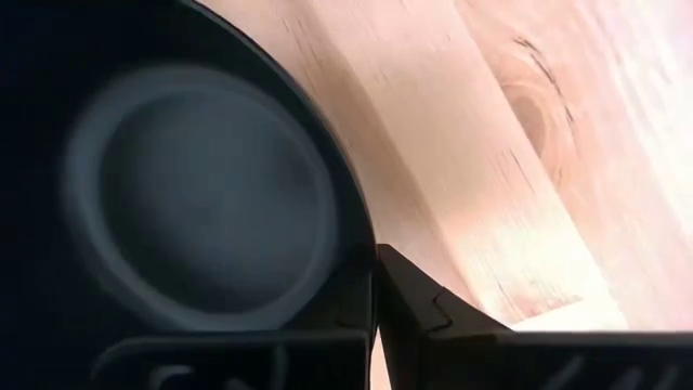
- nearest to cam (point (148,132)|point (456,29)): point (456,29)
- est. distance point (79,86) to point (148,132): 2.9 centimeters
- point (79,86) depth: 13.4 centimeters
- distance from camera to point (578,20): 11.1 centimeters
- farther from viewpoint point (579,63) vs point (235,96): point (235,96)
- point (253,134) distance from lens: 13.8 centimeters
